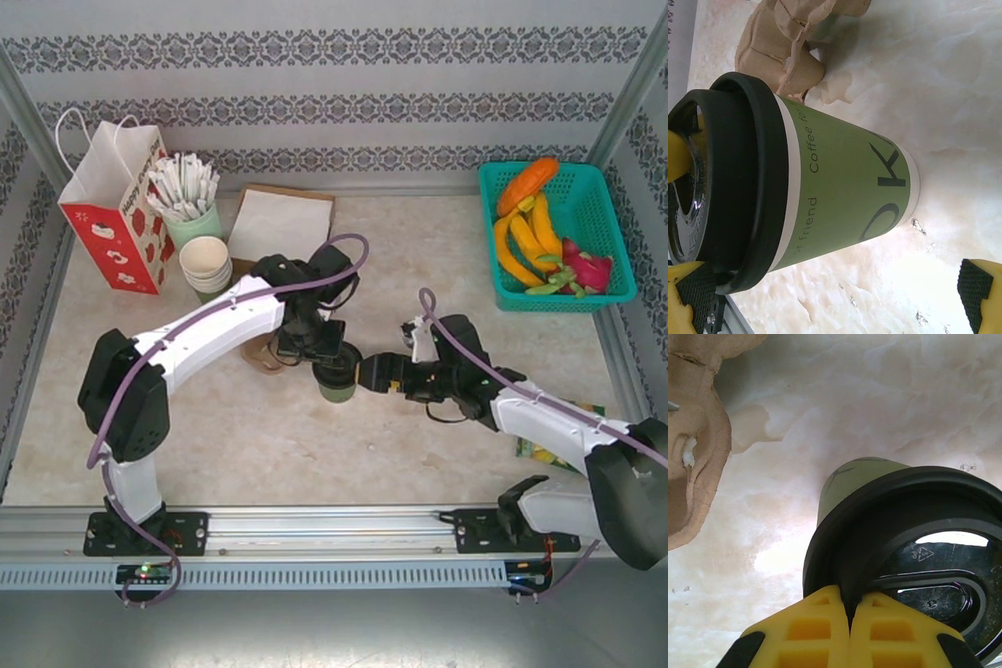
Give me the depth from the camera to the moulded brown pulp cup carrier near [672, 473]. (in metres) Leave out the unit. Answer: 0.181
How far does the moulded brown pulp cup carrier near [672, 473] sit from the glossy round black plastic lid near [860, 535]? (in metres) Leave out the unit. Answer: 0.151
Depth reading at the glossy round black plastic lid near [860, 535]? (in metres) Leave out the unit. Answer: 0.085
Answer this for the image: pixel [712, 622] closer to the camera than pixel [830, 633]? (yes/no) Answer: No
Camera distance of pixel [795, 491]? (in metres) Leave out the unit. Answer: 0.196
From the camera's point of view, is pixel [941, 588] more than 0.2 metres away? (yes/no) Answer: No
